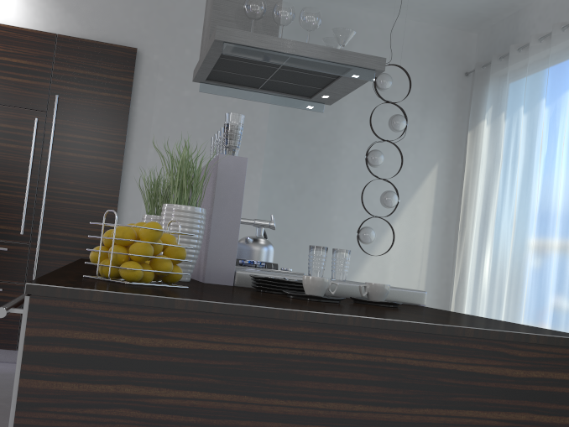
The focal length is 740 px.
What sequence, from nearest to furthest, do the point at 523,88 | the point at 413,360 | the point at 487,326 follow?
the point at 413,360 → the point at 487,326 → the point at 523,88

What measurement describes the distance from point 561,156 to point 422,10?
2157 millimetres

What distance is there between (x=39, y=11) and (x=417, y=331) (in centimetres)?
502

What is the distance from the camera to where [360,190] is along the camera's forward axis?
7.19m

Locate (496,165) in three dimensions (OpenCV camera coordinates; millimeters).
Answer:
(1912, -430, 6708)

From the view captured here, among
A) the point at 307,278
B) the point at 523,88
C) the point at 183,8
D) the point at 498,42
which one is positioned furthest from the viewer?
the point at 498,42

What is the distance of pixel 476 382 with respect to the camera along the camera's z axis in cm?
158

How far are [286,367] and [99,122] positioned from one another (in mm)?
4600

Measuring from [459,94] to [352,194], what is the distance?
5.00 feet

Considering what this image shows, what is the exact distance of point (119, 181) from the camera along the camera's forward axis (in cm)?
576

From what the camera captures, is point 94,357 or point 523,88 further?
point 523,88

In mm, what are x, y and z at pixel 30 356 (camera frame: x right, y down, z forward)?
(-468, 263, 1369)

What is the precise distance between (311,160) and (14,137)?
2.72 metres

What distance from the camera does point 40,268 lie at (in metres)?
5.59

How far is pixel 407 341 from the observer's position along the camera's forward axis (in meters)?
1.54

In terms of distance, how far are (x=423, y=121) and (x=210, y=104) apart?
2393 millimetres

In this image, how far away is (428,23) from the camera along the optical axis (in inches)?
293

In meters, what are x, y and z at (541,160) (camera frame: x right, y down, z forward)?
(2.04, -0.42, 5.90)

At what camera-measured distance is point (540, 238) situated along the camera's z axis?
5792 millimetres

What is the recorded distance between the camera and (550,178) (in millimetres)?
5815

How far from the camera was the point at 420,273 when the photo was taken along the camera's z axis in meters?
7.30

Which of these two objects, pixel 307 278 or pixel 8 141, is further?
pixel 8 141

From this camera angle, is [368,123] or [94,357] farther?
[368,123]
